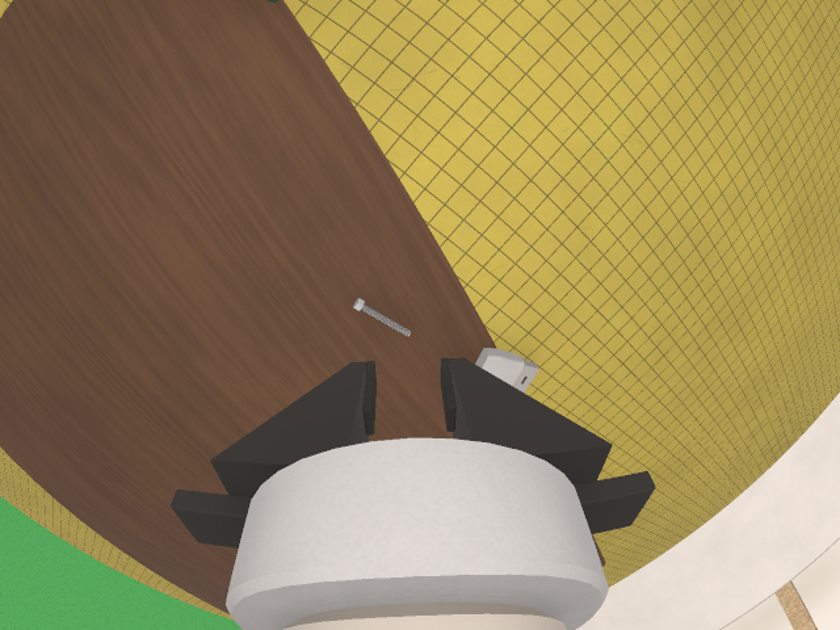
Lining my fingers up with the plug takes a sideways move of 0.047 m to the right.
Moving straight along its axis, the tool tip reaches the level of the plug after 0.038 m.
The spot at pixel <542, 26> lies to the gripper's right.
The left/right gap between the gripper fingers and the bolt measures 0.011 m to the left.
